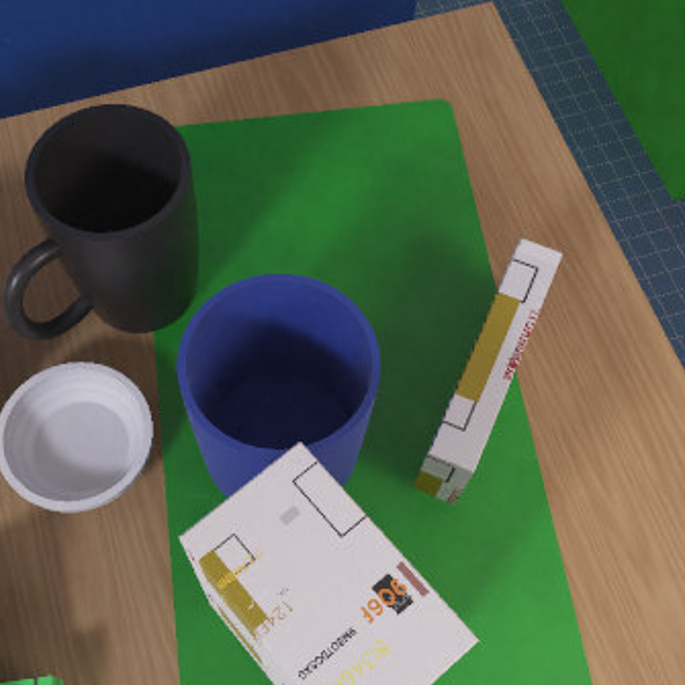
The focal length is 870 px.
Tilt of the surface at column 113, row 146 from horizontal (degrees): 89
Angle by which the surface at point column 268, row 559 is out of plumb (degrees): 90
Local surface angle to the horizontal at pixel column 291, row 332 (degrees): 89
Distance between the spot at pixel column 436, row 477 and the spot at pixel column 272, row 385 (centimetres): 10.8
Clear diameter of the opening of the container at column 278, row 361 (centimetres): 8.3
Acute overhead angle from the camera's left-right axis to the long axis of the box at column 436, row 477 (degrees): 67
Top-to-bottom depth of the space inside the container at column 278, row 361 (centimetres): 9.9
